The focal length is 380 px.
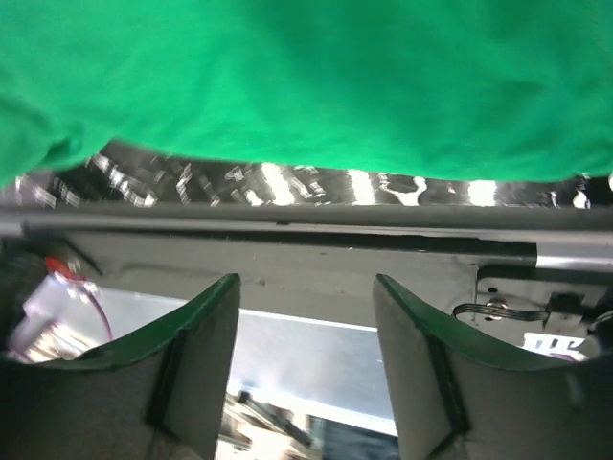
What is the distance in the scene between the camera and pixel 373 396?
1.731 feet

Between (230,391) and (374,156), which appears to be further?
(230,391)

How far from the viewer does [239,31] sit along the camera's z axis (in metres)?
0.142

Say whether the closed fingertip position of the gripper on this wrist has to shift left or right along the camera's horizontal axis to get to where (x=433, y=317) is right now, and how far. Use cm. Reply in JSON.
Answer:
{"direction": "right", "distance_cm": 3.4}

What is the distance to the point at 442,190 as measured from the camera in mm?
206

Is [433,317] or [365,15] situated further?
[365,15]

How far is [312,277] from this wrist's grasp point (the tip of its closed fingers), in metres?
0.169

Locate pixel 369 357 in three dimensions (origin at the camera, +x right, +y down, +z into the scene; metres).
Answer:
(0.066, 0.139, 0.419)

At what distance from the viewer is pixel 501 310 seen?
0.260m

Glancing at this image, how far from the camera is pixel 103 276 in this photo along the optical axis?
0.462m

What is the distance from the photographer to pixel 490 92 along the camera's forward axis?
14.2cm

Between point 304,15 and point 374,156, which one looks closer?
point 304,15

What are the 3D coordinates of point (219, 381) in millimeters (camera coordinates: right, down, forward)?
(-28, 46, 115)

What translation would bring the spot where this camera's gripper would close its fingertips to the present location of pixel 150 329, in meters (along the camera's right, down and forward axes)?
(-0.037, 0.004, -0.058)

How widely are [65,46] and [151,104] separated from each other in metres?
0.043

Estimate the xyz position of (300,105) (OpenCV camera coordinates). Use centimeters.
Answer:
(-0.5, -5.8, 16.8)

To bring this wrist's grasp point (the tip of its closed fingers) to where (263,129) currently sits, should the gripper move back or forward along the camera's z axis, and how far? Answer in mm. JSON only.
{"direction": "forward", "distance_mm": 38}

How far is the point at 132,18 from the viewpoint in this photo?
151mm

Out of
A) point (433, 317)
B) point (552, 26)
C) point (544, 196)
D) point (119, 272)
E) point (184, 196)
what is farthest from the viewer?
point (119, 272)

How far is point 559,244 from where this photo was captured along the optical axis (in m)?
0.219

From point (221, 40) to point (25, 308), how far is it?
1.473 ft

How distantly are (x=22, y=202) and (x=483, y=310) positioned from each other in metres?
0.437

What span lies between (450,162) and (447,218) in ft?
0.214

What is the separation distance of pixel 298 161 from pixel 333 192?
0.038m

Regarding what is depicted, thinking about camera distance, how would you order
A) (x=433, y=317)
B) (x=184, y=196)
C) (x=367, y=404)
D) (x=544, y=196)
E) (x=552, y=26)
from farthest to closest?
(x=367, y=404), (x=184, y=196), (x=544, y=196), (x=552, y=26), (x=433, y=317)

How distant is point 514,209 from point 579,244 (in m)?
0.050

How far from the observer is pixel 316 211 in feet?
0.843
